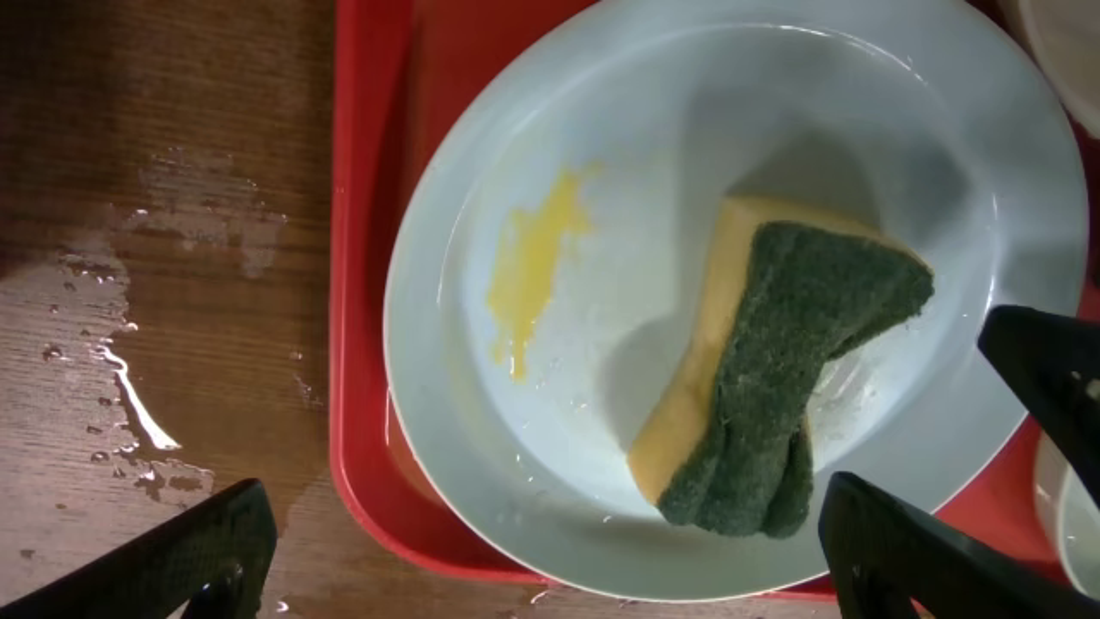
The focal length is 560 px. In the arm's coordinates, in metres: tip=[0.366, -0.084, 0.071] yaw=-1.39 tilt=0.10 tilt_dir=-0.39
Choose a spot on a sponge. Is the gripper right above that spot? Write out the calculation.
Sponge: pixel (774, 379)
Spot straight below the gripper: (534, 327)
Gap right in the picture ≈ 0.062 m
Gap up in the picture ≈ -0.002 m
Picture right, in the arm's axes = (cos(yaw), sin(yaw)) = (cos(-1.39), sin(-1.39)) = (0.180, -0.984)
Picture up, in the arm's axes = (-sin(yaw), cos(yaw)) = (0.984, 0.180)
Move = gap right * picture right + gap up * picture up = 0.062 * (0.180, -0.984) + (-0.002) * (0.984, 0.180) = (0.009, -0.061) m
New position = tip + move = (0.366, -0.084) + (0.009, -0.061) = (0.375, -0.145) m
Length of the move = sqrt(0.009^2 + (-0.061)^2) = 0.062 m
Lined up (within 0.02 m)? 0.062 >= 0.02, so no
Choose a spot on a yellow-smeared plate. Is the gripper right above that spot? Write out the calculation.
Yellow-smeared plate: pixel (568, 396)
Spot straight below the gripper: (534, 327)
Gap right in the picture ≈ 0.011 m
Gap up in the picture ≈ -0.024 m
Picture right, in the arm's axes = (cos(yaw), sin(yaw)) = (cos(-1.39), sin(-1.39)) = (0.180, -0.984)
Picture up, in the arm's axes = (-sin(yaw), cos(yaw)) = (0.984, 0.180)
Move = gap right * picture right + gap up * picture up = 0.011 * (0.180, -0.984) + (-0.024) * (0.984, 0.180) = (-0.022, -0.015) m
New position = tip + move = (0.366, -0.084) + (-0.022, -0.015) = (0.344, -0.099) m
Length of the move = sqrt((-0.022)^2 + (-0.015)^2) = 0.027 m
Lined up (within 0.02 m)? 0.027 >= 0.02, so no
